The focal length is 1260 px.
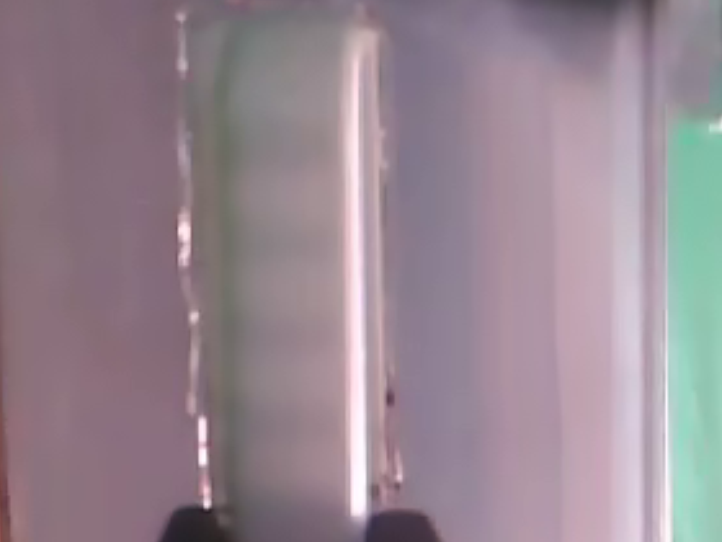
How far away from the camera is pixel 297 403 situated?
104 millimetres

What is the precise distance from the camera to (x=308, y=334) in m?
0.104

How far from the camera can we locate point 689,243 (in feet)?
1.662

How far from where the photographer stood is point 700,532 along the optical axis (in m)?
0.539

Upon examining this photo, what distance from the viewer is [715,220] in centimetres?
50.3

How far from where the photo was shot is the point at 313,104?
10.3 cm

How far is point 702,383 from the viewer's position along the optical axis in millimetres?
522

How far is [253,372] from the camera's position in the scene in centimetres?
10.4

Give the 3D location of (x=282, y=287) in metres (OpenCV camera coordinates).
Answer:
(-0.006, 0.001, 0.103)

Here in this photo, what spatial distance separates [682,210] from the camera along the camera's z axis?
1.652ft
